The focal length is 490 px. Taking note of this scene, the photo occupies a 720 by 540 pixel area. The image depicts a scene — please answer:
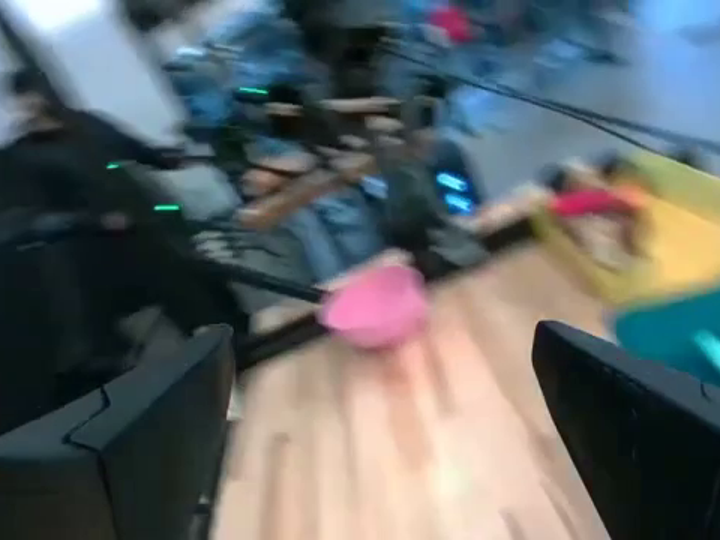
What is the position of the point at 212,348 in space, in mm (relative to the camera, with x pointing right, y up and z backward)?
(-28, -15, -92)

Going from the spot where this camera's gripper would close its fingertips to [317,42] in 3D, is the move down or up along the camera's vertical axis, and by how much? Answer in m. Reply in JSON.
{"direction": "up", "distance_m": 0.244}

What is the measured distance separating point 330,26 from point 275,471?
19.92 inches

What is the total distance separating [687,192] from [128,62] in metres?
3.708

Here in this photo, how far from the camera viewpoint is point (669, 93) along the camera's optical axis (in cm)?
309.1

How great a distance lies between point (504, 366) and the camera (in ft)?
1.892

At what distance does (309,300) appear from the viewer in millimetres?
792

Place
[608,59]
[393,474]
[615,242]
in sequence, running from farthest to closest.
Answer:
[608,59] → [615,242] → [393,474]

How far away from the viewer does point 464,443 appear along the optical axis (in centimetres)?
51.0

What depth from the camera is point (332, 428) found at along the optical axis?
618mm

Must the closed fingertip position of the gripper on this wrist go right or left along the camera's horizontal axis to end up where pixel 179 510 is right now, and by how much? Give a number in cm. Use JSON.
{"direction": "left", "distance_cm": 3.9}

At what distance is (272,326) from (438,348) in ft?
1.178

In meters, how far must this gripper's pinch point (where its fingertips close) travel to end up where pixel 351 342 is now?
0.602

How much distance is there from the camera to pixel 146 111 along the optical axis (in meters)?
3.499

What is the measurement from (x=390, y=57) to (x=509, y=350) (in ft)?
1.176

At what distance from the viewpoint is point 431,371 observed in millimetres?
626

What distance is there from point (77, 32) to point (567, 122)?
11.268 ft

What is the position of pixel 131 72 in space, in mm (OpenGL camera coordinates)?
(-1627, 1402, -3423)

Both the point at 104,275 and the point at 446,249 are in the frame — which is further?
the point at 104,275

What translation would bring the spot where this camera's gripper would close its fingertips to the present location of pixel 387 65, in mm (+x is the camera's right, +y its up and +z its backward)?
(19, 219, -370)

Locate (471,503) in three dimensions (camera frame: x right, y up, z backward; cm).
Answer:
(10.2, -21.4, -45.0)

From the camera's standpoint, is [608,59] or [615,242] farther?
[608,59]

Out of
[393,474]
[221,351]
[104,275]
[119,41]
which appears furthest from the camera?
[119,41]

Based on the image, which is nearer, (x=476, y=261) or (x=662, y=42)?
(x=476, y=261)

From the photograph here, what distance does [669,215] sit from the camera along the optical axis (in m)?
0.674

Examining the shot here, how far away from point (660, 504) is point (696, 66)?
13.468 ft

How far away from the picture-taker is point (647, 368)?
3.35 inches
